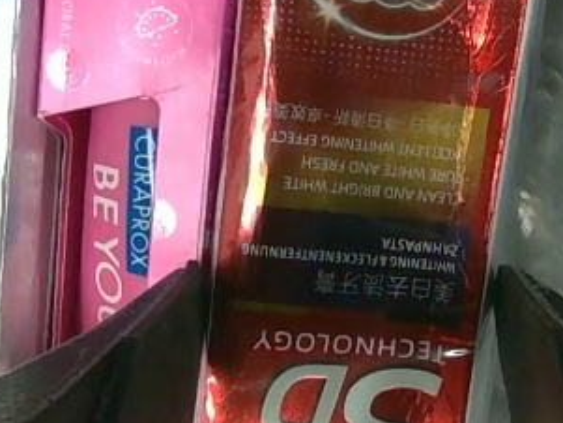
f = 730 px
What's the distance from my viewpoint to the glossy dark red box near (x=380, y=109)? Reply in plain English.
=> The photo places the glossy dark red box near (x=380, y=109) at a depth of 5.3 in.
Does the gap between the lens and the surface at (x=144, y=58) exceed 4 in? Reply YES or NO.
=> YES.
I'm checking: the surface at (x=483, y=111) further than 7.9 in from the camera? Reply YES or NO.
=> NO.
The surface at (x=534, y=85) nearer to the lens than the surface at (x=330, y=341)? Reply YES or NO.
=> NO.
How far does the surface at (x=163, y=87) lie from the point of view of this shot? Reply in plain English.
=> The camera is separated from the surface at (x=163, y=87) by 5.9 in.
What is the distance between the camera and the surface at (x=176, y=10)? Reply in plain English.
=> The estimated depth of the surface at (x=176, y=10) from the camera is 5.8 in.
